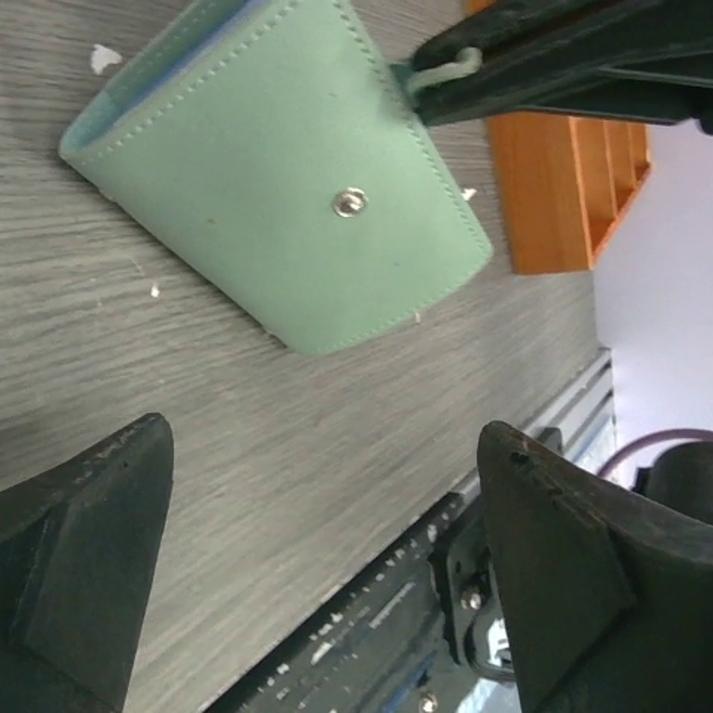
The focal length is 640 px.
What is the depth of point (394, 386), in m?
0.294
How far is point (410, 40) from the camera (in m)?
0.310
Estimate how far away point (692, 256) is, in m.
0.583
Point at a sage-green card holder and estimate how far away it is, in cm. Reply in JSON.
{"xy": [248, 137], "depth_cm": 15.4}
